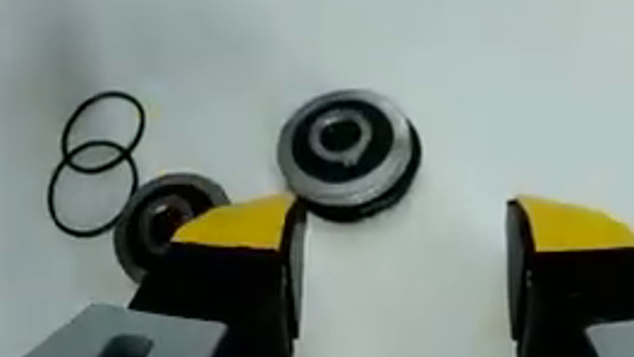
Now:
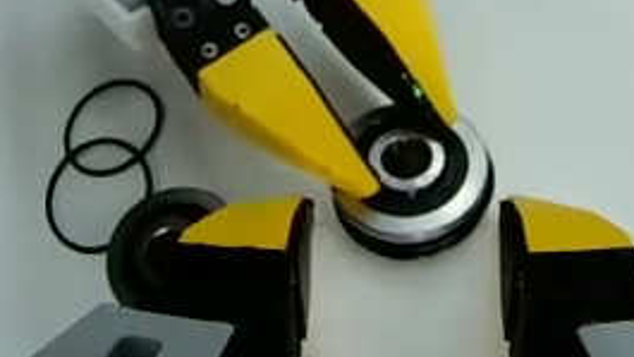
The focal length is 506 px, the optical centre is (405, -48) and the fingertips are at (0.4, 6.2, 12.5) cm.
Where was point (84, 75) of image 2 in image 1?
[77, 89]
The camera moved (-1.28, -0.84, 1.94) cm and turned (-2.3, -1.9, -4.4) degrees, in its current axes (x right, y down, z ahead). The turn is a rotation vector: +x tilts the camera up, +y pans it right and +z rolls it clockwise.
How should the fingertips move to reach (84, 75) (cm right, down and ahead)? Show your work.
Same point in image 1: (77, 89)
Lens distortion: large, but it has little effect on this depth
Corrected for the turn = (77, 89) rotated by (2.3, 1.9, 4.4) degrees = (95, 41)
Parallax in y = 41 − 75 = -34 px
Pixels from centre = 41 − (-48) = 89 px
Depth = (focal length × move down − pixels from centre × move ahead) ÷ parallax = (506 × (-0.84) − 89 × 1.94) ÷ (-34) = (-425.04 − 172.66) ÷ (-34) = -597.7 ÷ (-34) = 17.6 cm
Right of the camera ≈ -13.4 cm
Down from the camera ≈ 5.1 cm
Offset = (right, down, depth) − fingertips = (-13.4, 5.1, 17.6) − (0.4, 6.2, 12.5) = (-13.8, -1.1, 5.1) cm
Between the fingers? no
